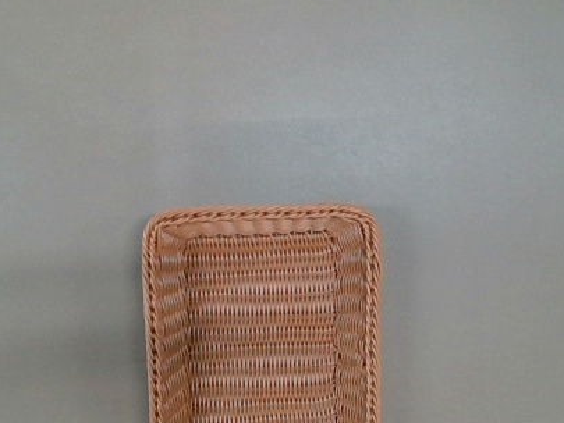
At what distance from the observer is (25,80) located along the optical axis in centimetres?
59.8

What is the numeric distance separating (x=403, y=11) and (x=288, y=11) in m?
0.127

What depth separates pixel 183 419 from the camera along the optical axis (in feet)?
1.978

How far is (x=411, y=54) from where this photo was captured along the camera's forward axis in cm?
61.5

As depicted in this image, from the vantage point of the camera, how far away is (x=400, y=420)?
0.628 metres

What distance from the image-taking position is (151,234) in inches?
21.92

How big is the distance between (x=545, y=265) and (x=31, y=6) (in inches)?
25.57

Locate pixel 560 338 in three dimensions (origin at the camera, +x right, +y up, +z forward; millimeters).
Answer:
(329, -151, 633)

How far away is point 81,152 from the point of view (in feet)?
1.978

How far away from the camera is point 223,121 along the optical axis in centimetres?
60.9

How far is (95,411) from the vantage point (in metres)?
0.611

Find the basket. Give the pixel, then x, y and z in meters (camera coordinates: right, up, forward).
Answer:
(153, 356), at (-0.136, -0.154, 0.558)

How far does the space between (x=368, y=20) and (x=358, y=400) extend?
421mm

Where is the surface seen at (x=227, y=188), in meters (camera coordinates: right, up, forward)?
(-0.062, 0.025, 0.611)

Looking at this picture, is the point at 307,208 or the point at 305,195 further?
the point at 305,195

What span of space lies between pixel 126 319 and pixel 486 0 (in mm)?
542

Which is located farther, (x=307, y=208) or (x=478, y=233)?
(x=478, y=233)
